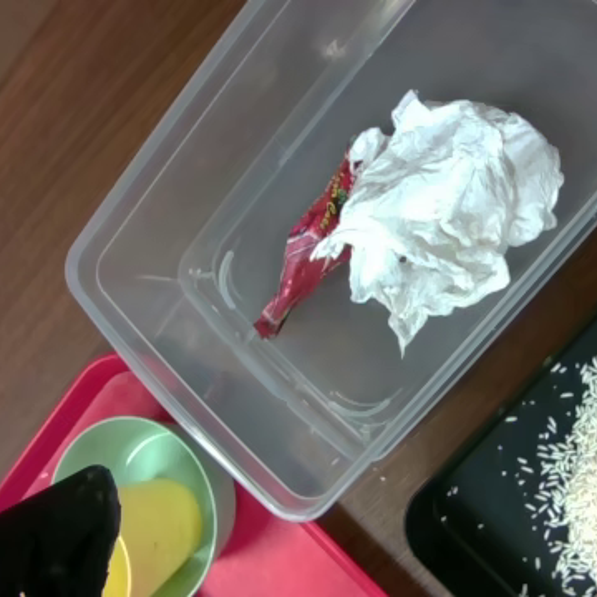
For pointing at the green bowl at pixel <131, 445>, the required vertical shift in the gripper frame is down.
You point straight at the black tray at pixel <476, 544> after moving 2.3 inches right and 7.5 inches down.
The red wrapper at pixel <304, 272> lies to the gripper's left.
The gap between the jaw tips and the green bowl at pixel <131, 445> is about 11.7 inches.
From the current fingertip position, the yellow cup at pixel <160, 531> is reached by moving 4.8 inches left, 6.8 inches down and 5.7 inches forward.
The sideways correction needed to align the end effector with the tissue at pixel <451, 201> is 1.6 inches right.
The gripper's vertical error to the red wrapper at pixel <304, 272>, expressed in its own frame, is 2.0 inches down.
